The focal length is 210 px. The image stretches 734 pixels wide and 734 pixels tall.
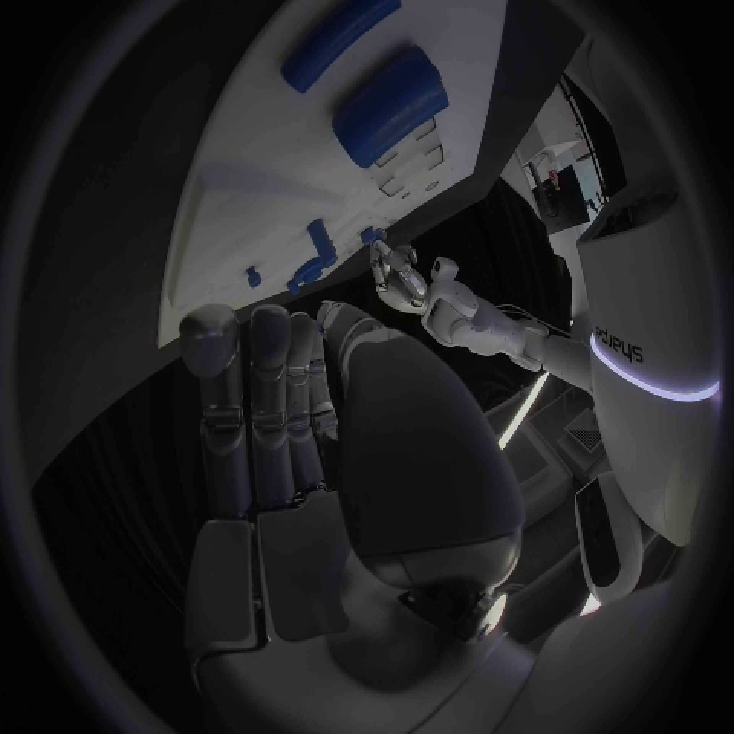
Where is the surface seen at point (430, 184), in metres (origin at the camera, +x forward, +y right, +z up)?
(0.241, 0.098, 0.209)

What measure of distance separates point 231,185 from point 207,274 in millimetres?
71

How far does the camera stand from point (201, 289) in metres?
0.136

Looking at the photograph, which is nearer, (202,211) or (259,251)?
(202,211)

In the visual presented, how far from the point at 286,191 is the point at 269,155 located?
29mm

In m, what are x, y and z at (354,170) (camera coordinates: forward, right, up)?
(0.148, -0.007, 0.136)

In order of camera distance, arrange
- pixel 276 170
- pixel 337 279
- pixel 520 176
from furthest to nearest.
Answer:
1. pixel 520 176
2. pixel 337 279
3. pixel 276 170

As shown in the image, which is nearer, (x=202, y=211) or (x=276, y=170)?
(x=202, y=211)

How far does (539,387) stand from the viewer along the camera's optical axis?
5.125 ft

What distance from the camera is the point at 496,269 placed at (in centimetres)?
113.6

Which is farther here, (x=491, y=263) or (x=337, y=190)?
(x=491, y=263)

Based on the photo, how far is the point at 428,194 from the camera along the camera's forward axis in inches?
11.42

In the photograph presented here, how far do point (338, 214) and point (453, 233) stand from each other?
1.166 m

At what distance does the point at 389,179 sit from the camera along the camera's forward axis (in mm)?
154

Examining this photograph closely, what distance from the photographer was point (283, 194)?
4.44 inches

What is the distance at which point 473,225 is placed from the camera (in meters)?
1.089

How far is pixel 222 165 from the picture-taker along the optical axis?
7.1 cm

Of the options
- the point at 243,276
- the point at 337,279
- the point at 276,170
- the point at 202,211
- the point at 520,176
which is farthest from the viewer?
the point at 520,176

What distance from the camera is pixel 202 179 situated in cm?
6.6

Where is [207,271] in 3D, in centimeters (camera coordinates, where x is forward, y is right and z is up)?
(12.3, -11.7, 5.8)

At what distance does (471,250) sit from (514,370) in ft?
2.474

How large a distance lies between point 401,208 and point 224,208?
29.2 cm

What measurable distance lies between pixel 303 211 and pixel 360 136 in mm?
80
